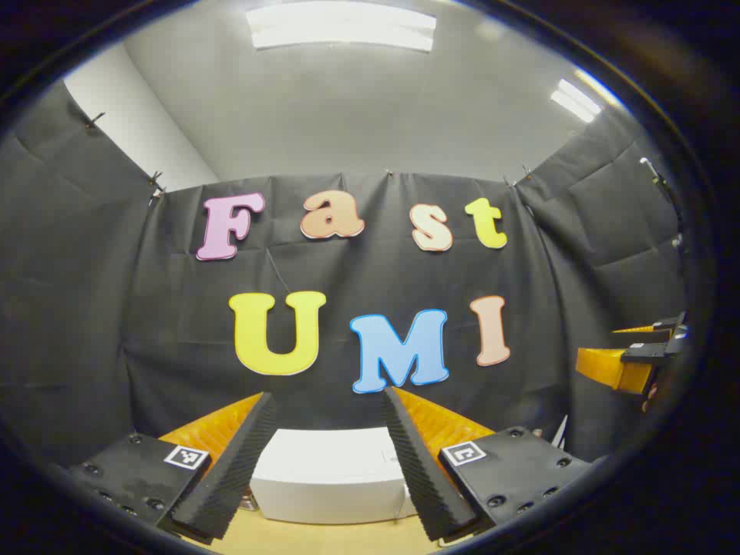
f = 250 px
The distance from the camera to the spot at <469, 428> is 92 mm.
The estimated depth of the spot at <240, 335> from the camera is 715 mm.
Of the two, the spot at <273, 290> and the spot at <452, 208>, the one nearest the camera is the spot at <273, 290>.
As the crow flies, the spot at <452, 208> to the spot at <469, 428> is 1153 mm.
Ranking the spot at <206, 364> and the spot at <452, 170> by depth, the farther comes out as the spot at <452, 170>.
